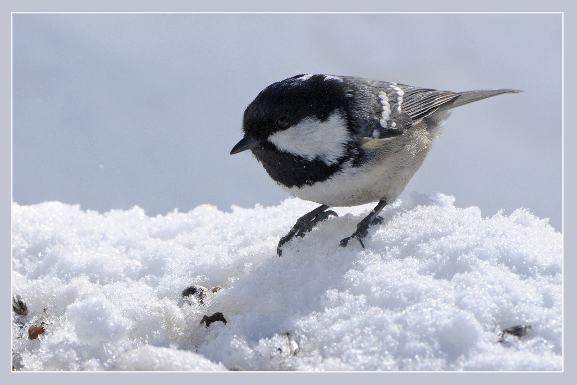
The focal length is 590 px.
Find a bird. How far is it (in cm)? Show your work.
Location: (346, 140)
Edges: (230, 152), (519, 90)
Apparent size = sqrt((519 - 230)**2 + (152 - 90)**2) = 296 px
True size ~ 10.4 cm
Distance from the camera = focal length * true size / apparent size = 590 * 10.4 / 296 = 20.7 cm
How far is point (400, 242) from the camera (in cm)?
19.7
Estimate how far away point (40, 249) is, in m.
0.240
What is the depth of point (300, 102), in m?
0.200
